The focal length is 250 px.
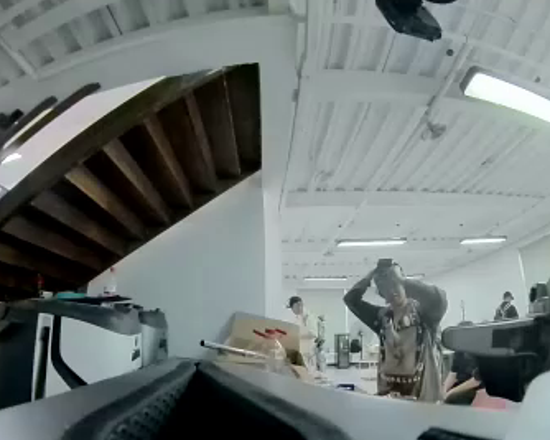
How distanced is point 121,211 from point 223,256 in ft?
3.221

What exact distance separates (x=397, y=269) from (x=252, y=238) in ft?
4.111

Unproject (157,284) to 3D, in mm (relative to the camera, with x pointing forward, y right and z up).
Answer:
(2001, -1038, -583)

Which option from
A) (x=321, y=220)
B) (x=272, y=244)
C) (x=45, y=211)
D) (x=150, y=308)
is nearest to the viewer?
(x=45, y=211)

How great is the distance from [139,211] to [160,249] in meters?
0.446

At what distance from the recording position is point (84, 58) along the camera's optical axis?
99.3 cm

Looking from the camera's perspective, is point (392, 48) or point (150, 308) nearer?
point (392, 48)

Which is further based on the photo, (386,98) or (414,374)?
(386,98)

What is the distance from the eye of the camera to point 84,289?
190.8 centimetres

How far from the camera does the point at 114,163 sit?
4.100 feet

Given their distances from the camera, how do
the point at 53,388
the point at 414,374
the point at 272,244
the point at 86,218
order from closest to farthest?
1. the point at 53,388
2. the point at 414,374
3. the point at 86,218
4. the point at 272,244

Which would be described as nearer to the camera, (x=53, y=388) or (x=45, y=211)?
(x=53, y=388)

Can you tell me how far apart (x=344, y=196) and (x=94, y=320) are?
3068mm

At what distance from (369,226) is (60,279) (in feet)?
14.645

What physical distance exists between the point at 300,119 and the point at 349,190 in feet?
5.700

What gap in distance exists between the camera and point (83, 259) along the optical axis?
1666 mm

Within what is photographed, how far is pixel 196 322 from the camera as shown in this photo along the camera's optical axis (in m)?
1.950

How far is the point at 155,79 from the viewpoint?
1.270 metres

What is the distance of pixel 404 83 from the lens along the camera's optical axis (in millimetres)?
1665

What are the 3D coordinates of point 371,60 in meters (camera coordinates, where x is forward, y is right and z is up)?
(1.598, 0.703, 1.071)

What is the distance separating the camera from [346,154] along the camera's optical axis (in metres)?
2.579

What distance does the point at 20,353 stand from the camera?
558 mm

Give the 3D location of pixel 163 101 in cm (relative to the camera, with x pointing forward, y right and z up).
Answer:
(118.9, -56.4, 66.2)
